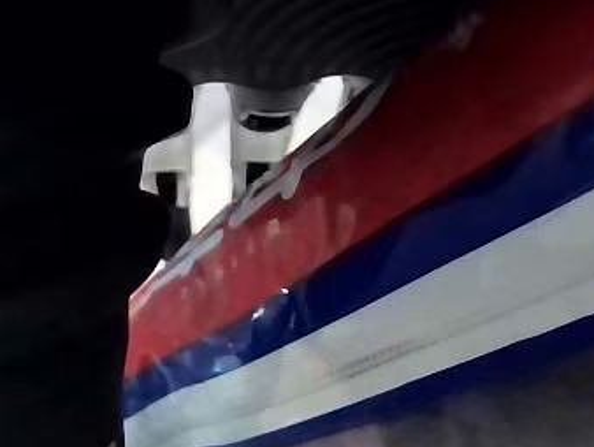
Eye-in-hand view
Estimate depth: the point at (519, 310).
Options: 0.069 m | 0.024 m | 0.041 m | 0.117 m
0.069 m
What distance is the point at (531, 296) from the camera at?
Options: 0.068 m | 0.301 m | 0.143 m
0.068 m
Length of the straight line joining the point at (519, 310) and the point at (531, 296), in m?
0.002 m
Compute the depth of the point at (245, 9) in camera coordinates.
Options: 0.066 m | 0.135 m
0.066 m
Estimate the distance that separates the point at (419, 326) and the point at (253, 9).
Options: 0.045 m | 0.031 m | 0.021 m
0.045 m
